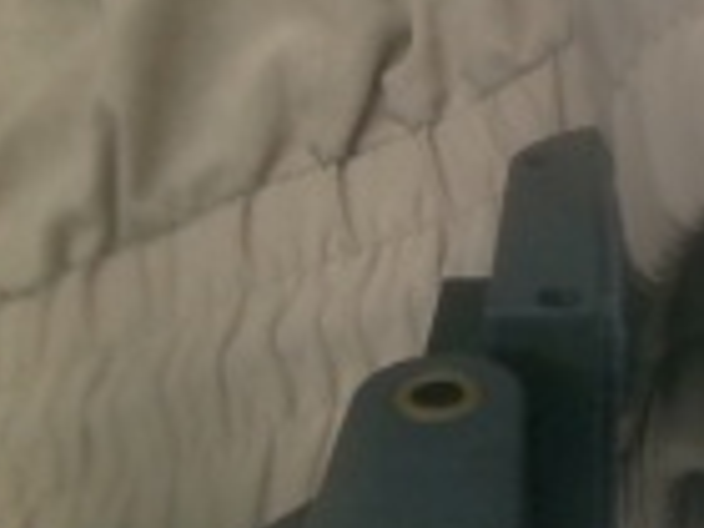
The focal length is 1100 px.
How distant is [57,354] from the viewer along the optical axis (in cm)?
20.0

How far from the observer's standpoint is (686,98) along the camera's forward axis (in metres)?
0.08

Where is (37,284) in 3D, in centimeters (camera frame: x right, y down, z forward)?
(-5.2, 0.3, 20.6)

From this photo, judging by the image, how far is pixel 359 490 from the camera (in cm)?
6.5

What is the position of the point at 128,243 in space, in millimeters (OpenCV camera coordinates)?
(-37, -4, 203)

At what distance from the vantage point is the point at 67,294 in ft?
0.67

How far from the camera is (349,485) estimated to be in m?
0.07

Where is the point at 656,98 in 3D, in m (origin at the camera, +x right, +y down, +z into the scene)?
(0.024, -0.013, 0.085)

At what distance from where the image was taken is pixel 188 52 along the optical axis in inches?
8.14

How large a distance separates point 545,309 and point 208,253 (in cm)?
12.3

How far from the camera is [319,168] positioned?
0.625 ft

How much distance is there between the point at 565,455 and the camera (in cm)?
7.8

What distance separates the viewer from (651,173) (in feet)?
0.28
